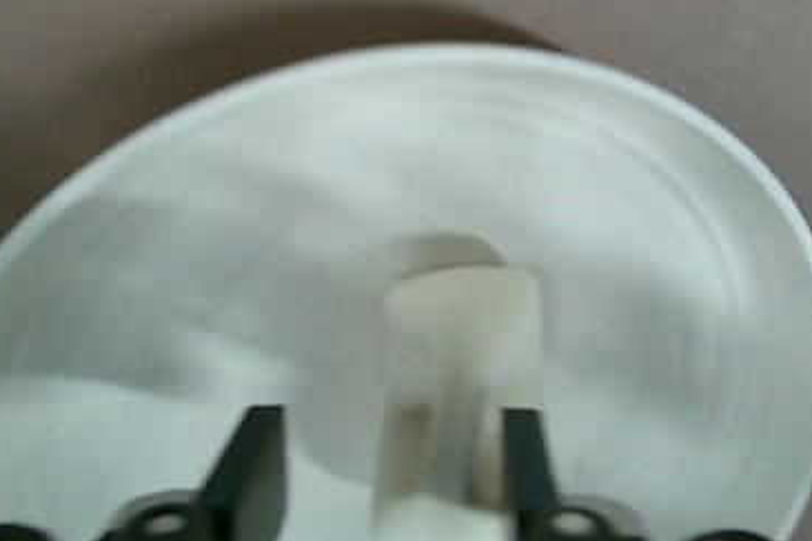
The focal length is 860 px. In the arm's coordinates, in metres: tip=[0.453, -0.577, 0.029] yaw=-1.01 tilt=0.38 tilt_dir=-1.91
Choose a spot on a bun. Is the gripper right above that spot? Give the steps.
Bun: pixel (449, 391)
Where the gripper would land: (390, 489)
Gap right in the picture ~ 0.012 m
Gap up in the picture ~ 0.023 m
Picture right, in the arm's axes = (cos(yaw), sin(yaw)) = (cos(-1.01), sin(-1.01)) = (0.532, -0.847)
Picture up, in the arm's axes = (-sin(yaw), cos(yaw)) = (0.847, 0.532)
Move = gap right * picture right + gap up * picture up = 0.012 * (0.532, -0.847) + 0.023 * (0.847, 0.532) = (0.026, 0.002) m
Goal = tip + move = (0.453, -0.577) + (0.026, 0.002) = (0.479, -0.575) m
Length of the move = sqrt(0.026**2 + 0.002**2) = 0.026 m
Lined up (within 0.02 m)? 0.026 >= 0.02, so no
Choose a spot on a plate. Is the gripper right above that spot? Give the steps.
Plate: pixel (617, 200)
Where the gripper would land: (390, 489)
Gap right in the picture ~ 0.049 m
Gap up in the picture ~ 0.050 m
Picture right, in the arm's axes = (cos(yaw), sin(yaw)) = (cos(-1.01), sin(-1.01)) = (0.532, -0.847)
Picture up, in the arm's axes = (-sin(yaw), cos(yaw)) = (0.847, 0.532)
Move = gap right * picture right + gap up * picture up = 0.049 * (0.532, -0.847) + 0.050 * (0.847, 0.532) = (0.068, -0.015) m
Goal = tip + move = (0.453, -0.577) + (0.068, -0.015) = (0.521, -0.592) m
Length of the move = sqrt(0.068**2 + (-0.015)**2) = 0.070 m
Lined up (within 0.02 m)? 0.070 >= 0.02, so no
